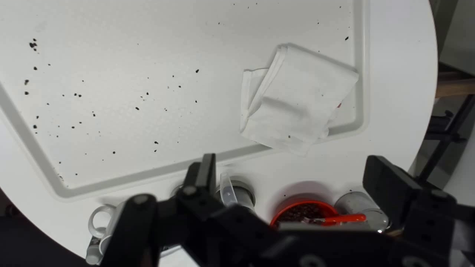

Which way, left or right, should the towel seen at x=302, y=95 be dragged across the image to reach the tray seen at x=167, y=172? Left
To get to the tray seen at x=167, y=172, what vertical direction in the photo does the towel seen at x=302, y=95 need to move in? Down
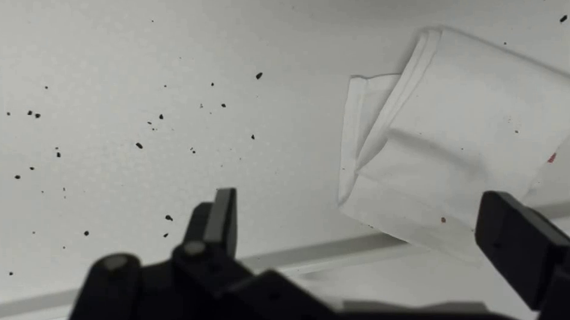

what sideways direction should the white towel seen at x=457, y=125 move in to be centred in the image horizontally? Left
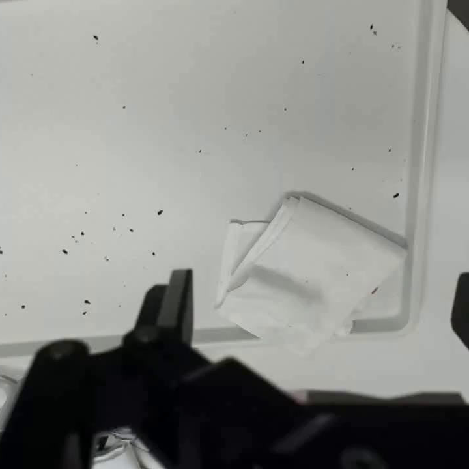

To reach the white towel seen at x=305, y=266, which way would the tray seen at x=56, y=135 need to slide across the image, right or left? Right
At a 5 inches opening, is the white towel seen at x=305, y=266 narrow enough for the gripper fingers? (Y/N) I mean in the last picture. N
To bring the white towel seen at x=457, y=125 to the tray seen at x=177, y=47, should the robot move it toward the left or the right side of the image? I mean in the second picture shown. Left
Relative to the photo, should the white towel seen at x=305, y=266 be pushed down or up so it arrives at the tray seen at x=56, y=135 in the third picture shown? Up
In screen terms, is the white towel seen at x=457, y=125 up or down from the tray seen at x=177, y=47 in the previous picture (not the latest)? Down
